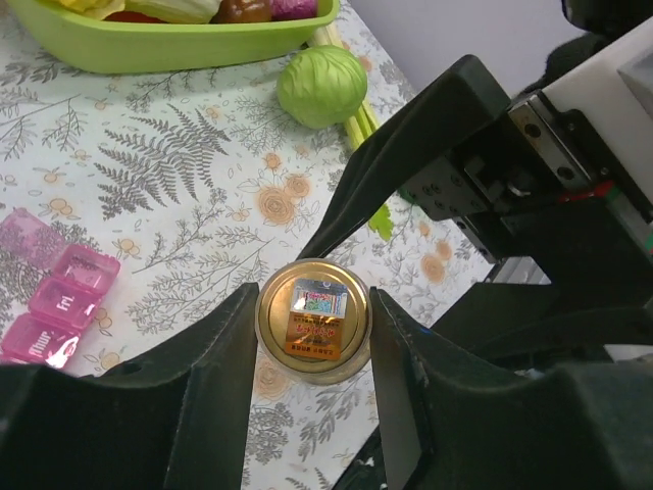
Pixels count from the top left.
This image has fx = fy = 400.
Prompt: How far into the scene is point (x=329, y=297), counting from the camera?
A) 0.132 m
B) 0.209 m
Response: A) 0.132 m

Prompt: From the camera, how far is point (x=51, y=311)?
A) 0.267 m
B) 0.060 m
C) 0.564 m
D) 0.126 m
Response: A) 0.267 m

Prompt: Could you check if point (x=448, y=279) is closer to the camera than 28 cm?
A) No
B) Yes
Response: A) No

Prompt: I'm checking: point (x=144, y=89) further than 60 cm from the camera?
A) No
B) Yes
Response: A) No

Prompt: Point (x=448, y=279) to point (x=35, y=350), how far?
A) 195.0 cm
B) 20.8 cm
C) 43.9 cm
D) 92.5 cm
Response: C) 43.9 cm

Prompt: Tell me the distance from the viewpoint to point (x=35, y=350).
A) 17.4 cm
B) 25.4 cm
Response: B) 25.4 cm

